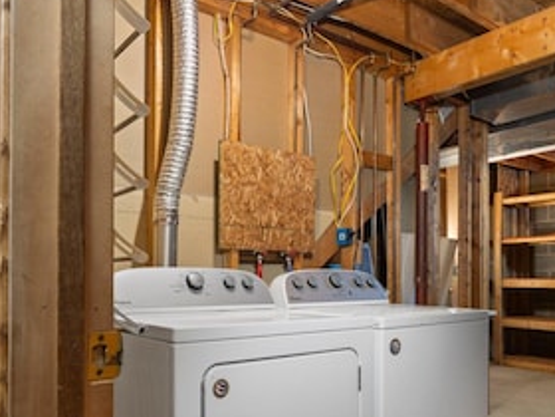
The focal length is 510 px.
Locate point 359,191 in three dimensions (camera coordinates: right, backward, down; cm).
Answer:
(54, -342, -9)

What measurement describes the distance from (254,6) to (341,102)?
83 centimetres

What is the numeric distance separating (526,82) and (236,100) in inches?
98.5

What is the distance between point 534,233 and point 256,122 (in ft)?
14.0

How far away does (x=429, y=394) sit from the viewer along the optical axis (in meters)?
1.72

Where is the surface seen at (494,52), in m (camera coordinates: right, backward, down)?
(1.30, -3.25, -0.91)

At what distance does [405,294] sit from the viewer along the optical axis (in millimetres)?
3533

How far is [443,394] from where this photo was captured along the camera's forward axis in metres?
1.77

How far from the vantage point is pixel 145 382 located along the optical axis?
125 centimetres

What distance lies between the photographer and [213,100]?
9.15 feet

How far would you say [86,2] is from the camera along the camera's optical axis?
75 cm

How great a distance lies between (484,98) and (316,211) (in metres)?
2.08

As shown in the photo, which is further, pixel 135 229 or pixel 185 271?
pixel 135 229

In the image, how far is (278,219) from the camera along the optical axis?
2866 mm

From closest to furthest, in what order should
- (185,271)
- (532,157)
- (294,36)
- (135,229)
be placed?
1. (185,271)
2. (135,229)
3. (294,36)
4. (532,157)

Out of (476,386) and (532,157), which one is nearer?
(476,386)

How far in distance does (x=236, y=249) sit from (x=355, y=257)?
3.05 ft

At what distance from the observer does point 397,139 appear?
363 centimetres

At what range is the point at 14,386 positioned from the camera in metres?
0.66

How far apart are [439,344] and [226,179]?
140 cm

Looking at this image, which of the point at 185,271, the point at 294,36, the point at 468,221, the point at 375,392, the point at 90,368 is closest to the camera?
the point at 90,368

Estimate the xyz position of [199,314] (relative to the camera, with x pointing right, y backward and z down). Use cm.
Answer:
(-27, -168, 36)
